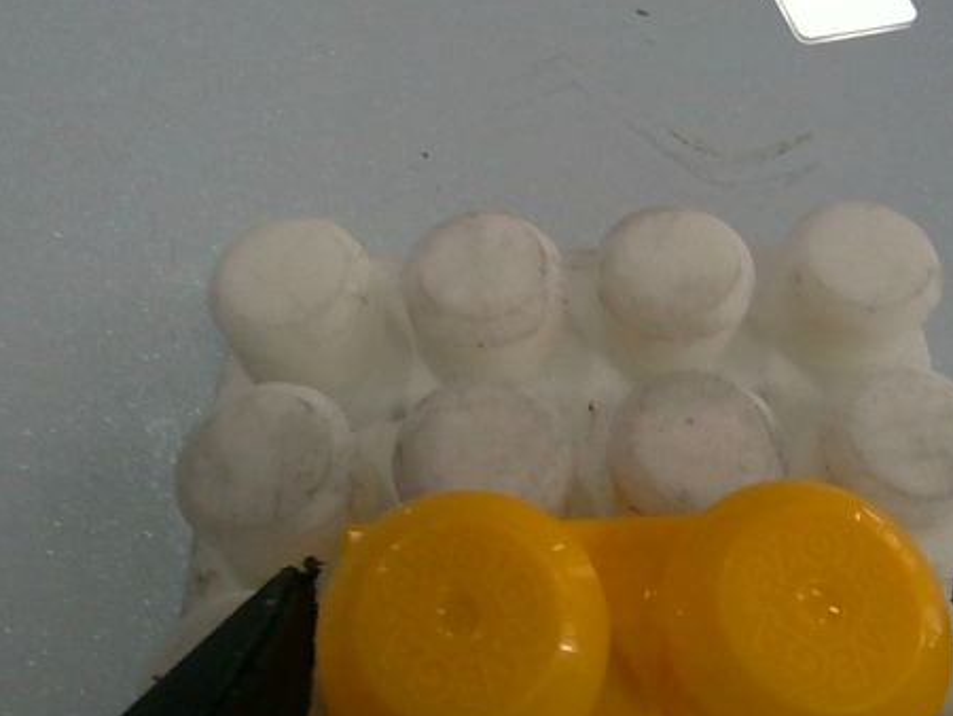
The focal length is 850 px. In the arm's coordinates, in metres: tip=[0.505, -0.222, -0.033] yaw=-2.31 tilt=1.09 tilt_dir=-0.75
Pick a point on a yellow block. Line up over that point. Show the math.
Yellow block: at (627, 651)
Where the gripper would land: (611, 555)
Error right in the image ≈ 0.000 m
Error up in the image ≈ -0.013 m
Image right, in the arm's axes = (cos(yaw), sin(yaw)) = (cos(-2.31), sin(-2.31)) = (-0.674, -0.739)
Image up, in the arm's axes = (-sin(yaw), cos(yaw)) = (0.739, -0.674)
Move = error right × image right + error up × image up = 0.000 × (-0.674, -0.739) + (-0.013) × (0.739, -0.674) = (-0.010, 0.009) m
Goal = tip + move = (0.505, -0.222) + (-0.010, 0.009) = (0.495, -0.213) m
Distance to move = √((-0.010)² + 0.009²) = 0.013 m
Lined up before the move (within 0.02 m)? 0.013 < 0.02, so yes
